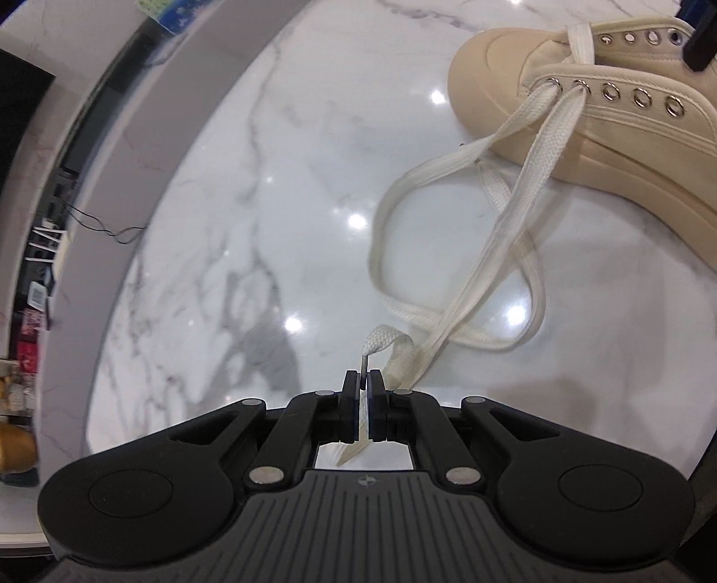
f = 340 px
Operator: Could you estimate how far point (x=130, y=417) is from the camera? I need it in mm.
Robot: approximately 325 mm
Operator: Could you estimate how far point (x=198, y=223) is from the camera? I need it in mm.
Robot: approximately 314 mm
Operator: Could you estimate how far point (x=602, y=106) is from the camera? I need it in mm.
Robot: approximately 101 mm
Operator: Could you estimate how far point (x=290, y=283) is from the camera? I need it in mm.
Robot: approximately 245 mm
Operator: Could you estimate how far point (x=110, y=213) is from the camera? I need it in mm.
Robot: approximately 994 mm
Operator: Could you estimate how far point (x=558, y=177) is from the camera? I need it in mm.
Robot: approximately 164 mm
